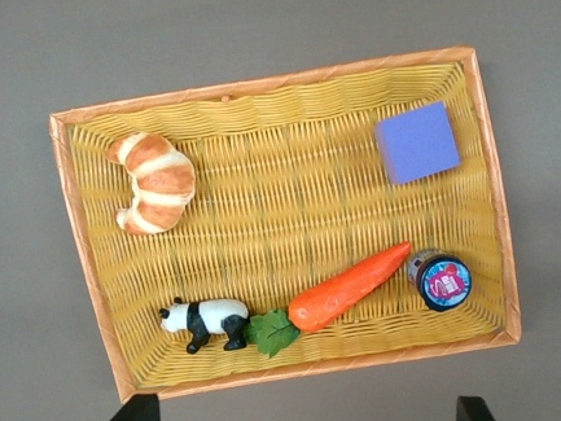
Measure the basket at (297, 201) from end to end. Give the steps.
Real size ≈ 39.4 cm
Edge pixels: (82, 260), (503, 191)
Size in the image = sqrt((503 - 82)^2 + (260 - 191)^2) = 427 px
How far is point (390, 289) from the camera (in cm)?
52.7
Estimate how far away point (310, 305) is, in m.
0.496
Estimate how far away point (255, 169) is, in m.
0.517
